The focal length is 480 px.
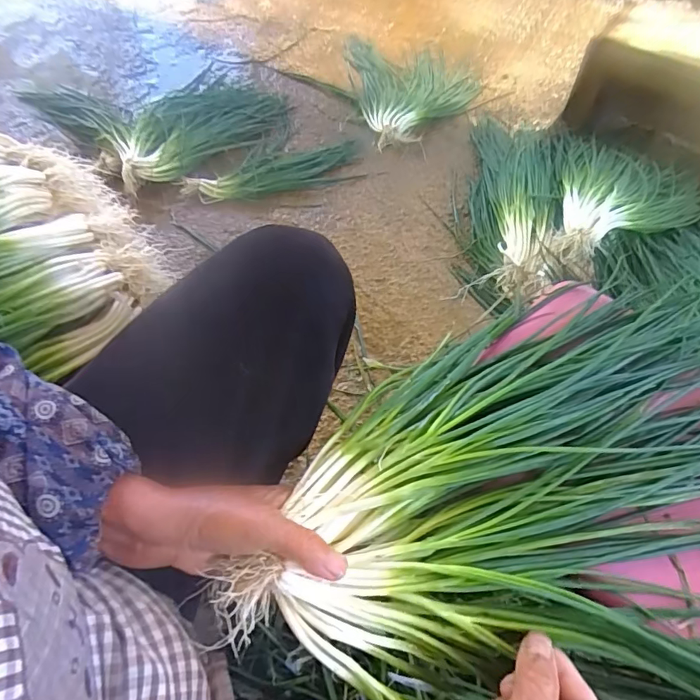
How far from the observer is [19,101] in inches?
42.75

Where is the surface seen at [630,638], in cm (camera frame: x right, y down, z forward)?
(16.8, 17.2, 28.7)

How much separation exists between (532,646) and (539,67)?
3.998ft

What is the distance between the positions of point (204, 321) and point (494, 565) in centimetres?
25.6

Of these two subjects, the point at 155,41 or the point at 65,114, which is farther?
the point at 155,41

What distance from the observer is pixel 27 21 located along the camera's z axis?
4.112 feet

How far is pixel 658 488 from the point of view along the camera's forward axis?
0.33m

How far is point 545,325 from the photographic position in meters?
0.41

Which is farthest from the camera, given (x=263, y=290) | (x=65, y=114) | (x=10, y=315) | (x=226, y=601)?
(x=65, y=114)

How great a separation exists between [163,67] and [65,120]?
0.27 metres

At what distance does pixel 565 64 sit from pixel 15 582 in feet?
4.40

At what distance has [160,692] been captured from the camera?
260 mm

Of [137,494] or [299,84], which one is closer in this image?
[137,494]

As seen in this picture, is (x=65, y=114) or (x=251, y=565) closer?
(x=251, y=565)

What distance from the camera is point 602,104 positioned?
3.192 feet

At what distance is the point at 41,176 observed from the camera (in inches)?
20.69

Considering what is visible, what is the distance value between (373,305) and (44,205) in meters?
0.48

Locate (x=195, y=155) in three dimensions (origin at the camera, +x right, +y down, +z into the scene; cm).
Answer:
(-30.8, -38.7, 95.7)

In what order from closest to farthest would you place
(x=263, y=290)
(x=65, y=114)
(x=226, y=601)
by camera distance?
(x=226, y=601), (x=263, y=290), (x=65, y=114)

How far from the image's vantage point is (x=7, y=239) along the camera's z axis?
1.536 ft

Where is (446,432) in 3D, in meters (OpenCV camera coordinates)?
(0.066, 0.056, 0.330)

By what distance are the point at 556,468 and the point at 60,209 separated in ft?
1.85

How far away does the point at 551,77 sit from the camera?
3.549 ft
